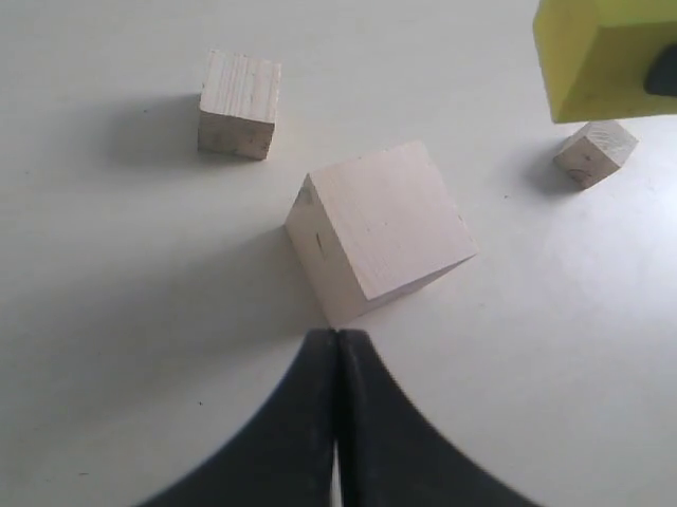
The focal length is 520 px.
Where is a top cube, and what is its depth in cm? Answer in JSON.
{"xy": [238, 100], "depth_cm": 33.8}
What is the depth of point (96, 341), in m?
0.308
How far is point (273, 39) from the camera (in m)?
0.427
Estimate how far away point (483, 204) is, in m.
0.419
